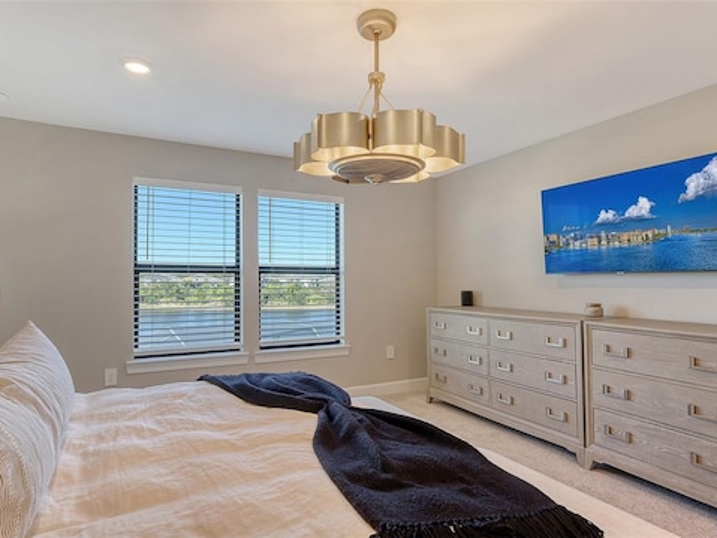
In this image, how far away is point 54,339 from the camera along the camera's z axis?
3.25 m

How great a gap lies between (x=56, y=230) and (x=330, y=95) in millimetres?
2297

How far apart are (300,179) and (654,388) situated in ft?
10.4

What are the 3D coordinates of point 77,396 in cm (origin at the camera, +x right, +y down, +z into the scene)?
(-134, 61, 208)

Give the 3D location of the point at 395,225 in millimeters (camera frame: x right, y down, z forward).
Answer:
(394, -461, 4687)

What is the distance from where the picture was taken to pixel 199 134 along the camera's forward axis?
11.4 feet

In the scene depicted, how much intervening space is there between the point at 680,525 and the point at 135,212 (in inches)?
160

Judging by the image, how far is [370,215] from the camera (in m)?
4.53

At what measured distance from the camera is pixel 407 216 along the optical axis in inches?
188

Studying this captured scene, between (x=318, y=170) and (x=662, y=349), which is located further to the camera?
(x=662, y=349)

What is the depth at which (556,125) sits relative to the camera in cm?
338

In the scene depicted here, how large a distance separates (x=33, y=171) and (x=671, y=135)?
4464mm

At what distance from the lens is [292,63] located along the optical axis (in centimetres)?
238

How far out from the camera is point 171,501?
1.13 meters

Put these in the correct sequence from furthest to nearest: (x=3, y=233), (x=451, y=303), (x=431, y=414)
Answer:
(x=451, y=303) > (x=431, y=414) > (x=3, y=233)

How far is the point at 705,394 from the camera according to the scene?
2303 mm

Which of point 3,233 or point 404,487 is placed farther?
point 3,233

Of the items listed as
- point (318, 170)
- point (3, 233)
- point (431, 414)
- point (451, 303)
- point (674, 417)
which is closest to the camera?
point (318, 170)

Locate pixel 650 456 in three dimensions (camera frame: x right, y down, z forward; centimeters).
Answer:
(166, 107, 253)

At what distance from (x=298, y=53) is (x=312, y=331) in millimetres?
2636

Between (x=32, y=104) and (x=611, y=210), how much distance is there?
403 cm

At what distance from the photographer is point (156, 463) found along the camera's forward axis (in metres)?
1.34

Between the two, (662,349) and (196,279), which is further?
(196,279)
